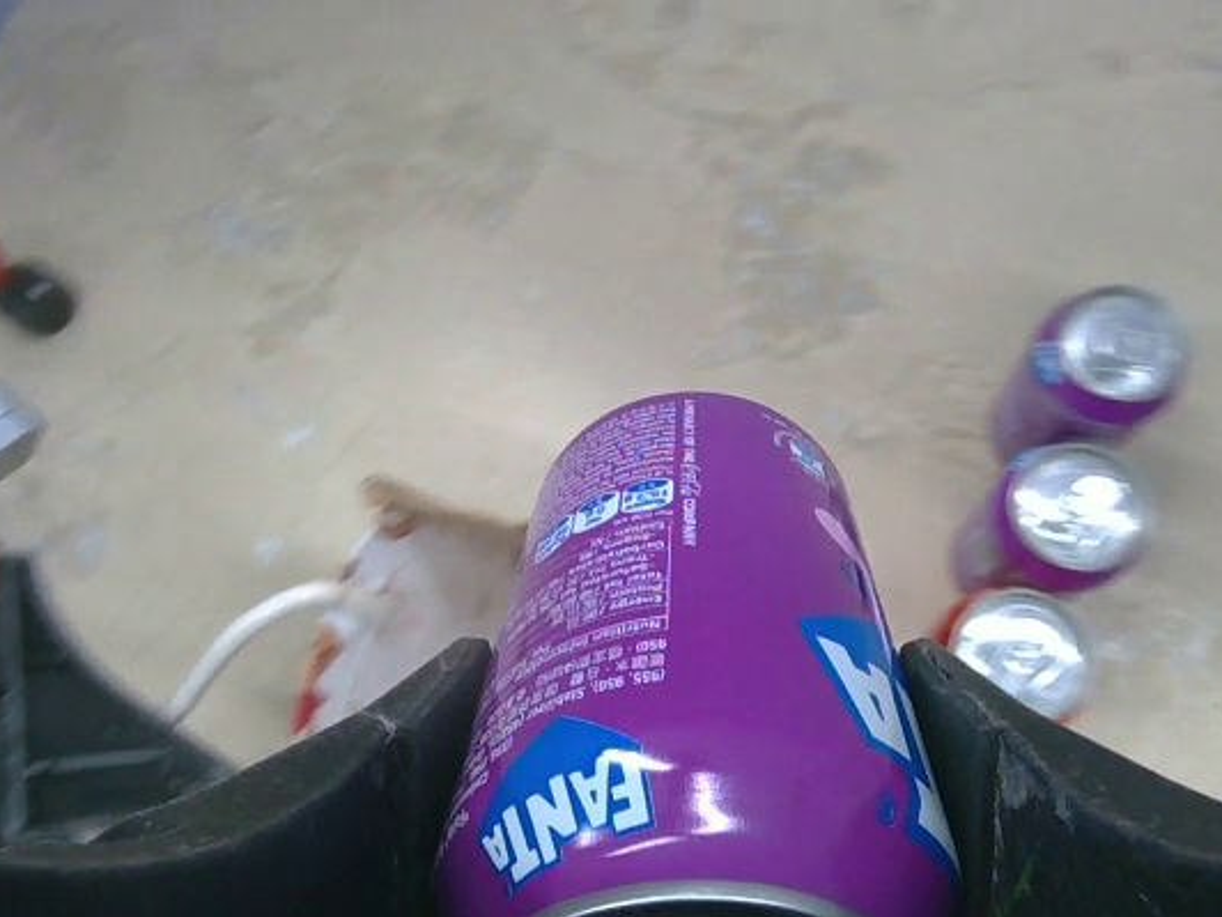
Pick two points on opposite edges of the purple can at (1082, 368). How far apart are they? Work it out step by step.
True span ≈ 7.8 cm
Edges: (1008, 381), (1187, 350)
Apparent span = √((1187 - 1008)² + (381 - 350)²) = 182 px
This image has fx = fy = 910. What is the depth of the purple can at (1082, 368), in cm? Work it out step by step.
Depth = focal length × true span / apparent span = 910 × 7.8 / 182 = 39.0 cm
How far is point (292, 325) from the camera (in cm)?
54.1
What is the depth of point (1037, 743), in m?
0.10
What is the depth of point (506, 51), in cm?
57.2
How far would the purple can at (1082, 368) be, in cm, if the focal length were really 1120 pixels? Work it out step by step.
Depth = focal length × true span / apparent span = 1120 × 7.8 / 182 = 48.0 cm
